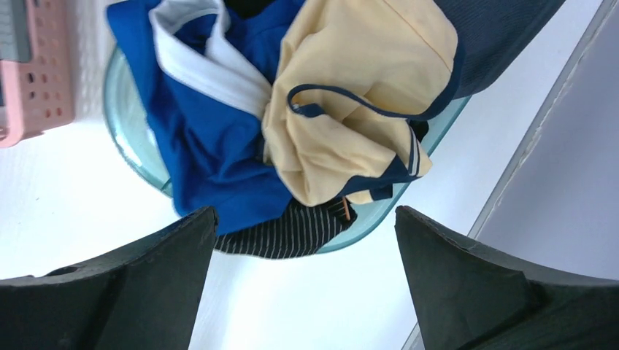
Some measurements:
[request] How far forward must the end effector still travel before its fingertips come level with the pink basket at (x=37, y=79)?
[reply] 13.6 cm
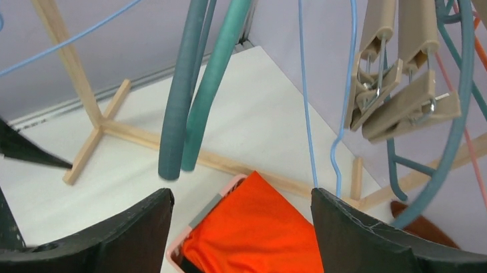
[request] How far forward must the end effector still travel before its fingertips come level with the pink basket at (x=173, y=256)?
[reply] 10.0 cm
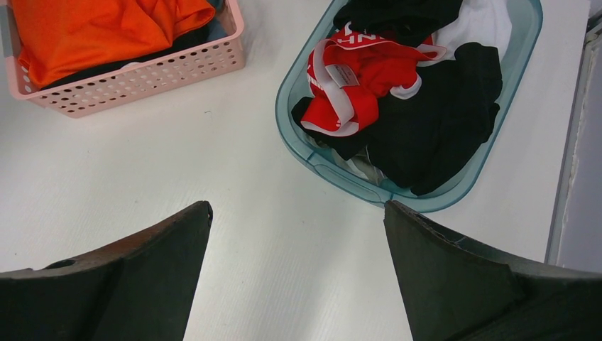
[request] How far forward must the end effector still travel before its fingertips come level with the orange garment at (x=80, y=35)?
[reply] 28.0 cm
